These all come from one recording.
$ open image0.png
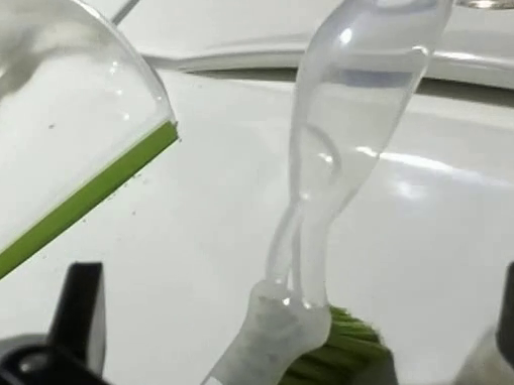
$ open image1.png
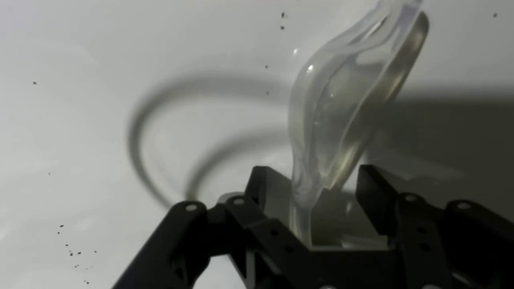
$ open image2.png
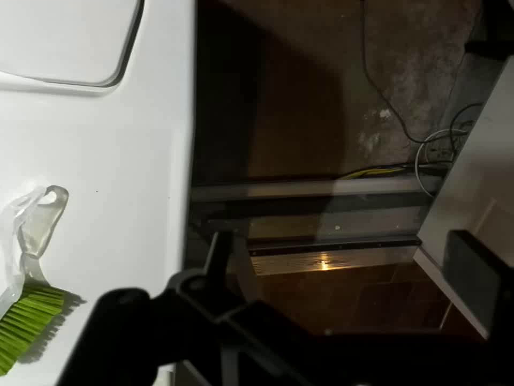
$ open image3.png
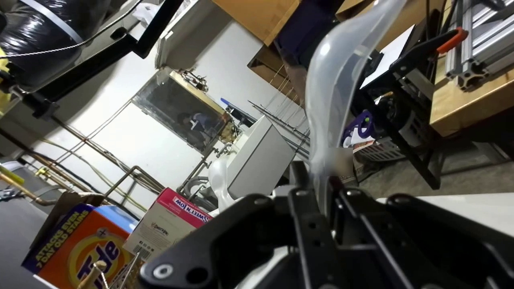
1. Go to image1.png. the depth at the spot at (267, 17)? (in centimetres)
That's 12.4 cm.
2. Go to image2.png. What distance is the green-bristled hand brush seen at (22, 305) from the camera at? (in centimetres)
Close to 49.7 cm.
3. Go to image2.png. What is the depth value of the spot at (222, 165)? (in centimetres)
The depth is 147.7 cm.
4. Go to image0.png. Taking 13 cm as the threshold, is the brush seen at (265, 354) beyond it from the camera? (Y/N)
Y.
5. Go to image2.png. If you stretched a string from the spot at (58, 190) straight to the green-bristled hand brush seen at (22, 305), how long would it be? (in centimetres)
Somewhere around 16.9 cm.
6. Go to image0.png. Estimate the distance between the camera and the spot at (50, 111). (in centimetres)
Maybe 49.8 cm.
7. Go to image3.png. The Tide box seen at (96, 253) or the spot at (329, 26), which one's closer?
Going with the Tide box seen at (96, 253).
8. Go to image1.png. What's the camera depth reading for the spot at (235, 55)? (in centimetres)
13.0 cm from the camera.
